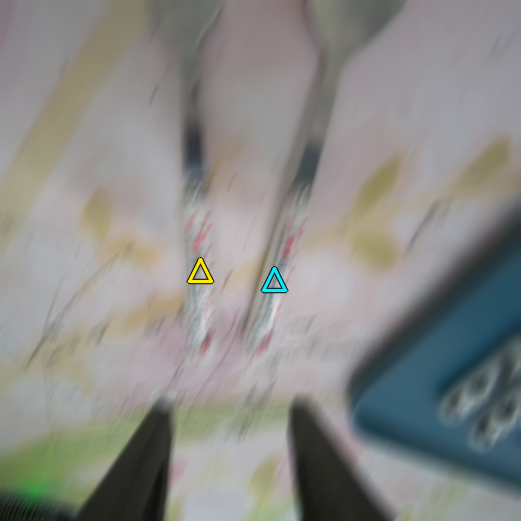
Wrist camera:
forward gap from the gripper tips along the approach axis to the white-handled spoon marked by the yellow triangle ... 4 centimeters
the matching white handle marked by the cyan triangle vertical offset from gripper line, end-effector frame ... 2 centimeters up
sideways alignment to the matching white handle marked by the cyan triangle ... 2 centimeters right
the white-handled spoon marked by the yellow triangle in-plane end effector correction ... 1 centimeter left and 3 centimeters up
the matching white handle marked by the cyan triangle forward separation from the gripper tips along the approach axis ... 4 centimeters
